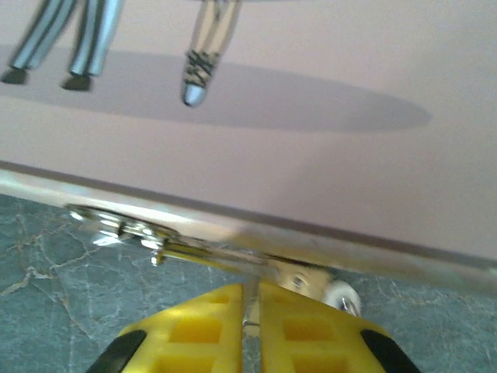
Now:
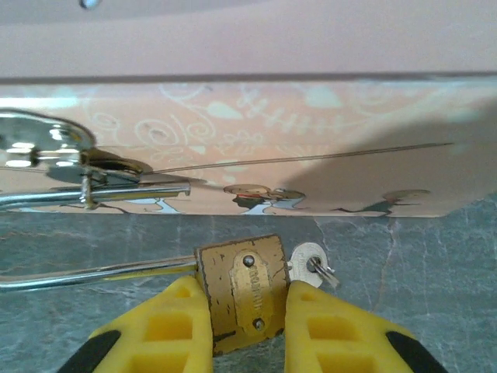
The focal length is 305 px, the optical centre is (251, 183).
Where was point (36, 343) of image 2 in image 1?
[133, 310]
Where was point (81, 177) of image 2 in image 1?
moved
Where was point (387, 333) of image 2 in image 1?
on the gripper
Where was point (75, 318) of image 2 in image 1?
[164, 286]
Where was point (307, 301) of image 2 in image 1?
on the gripper
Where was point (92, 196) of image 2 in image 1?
moved
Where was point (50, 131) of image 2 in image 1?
moved
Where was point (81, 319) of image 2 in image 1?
[170, 287]
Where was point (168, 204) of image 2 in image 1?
hidden
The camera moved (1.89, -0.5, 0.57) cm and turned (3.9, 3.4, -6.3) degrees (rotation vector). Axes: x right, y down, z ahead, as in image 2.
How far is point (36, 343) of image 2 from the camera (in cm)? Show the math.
Same point in image 1: (133, 310)
Lens distortion: small
Without the rotation = (133, 310) rotated by (-3.9, -3.4, 6.3) degrees = (92, 323)
Shift in x = 92 - 36 = 56 px
Pixels from centre = 92 - 251 = -159 px
Depth = (focal length × move right - pixels from centre × move ahead) / shift = (305 × 1.89 - (-159) × 0.57) / 56 = (576.45 - (-90.63)) / 56 = 667.08 / 56 = 11.9 cm
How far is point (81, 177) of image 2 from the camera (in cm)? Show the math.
Same point in image 1: it moved, so can't triangulate
Estimated depth ≈ 8.0 cm
